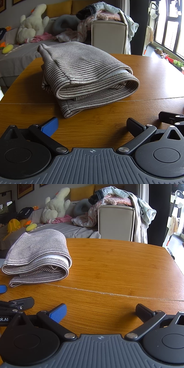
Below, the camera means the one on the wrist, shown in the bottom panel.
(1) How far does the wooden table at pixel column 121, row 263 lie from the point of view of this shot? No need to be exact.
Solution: It's roughly 25 cm from the lens.
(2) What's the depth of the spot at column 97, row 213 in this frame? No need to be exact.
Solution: Approximately 63 cm.
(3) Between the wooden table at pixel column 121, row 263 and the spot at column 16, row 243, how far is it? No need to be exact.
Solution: I'd say 29 cm.
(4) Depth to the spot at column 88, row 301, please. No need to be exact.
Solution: Depth: 17 cm.
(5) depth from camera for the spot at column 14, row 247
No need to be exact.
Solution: The spot at column 14, row 247 sits about 20 cm away.
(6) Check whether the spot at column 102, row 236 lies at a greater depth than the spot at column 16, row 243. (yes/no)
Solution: yes
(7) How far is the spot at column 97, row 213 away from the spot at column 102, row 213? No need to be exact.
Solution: They're about 4 cm apart.
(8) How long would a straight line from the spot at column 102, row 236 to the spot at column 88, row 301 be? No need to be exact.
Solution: Somewhere around 64 cm.
